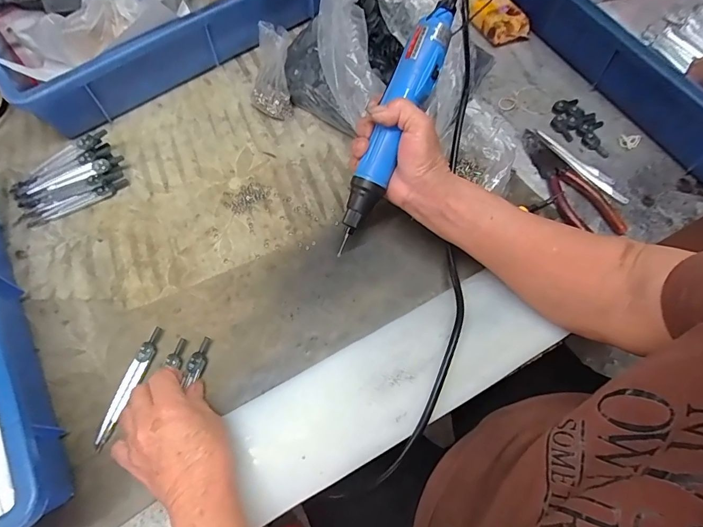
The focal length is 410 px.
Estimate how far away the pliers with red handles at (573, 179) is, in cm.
45.3
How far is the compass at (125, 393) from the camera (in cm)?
37.7
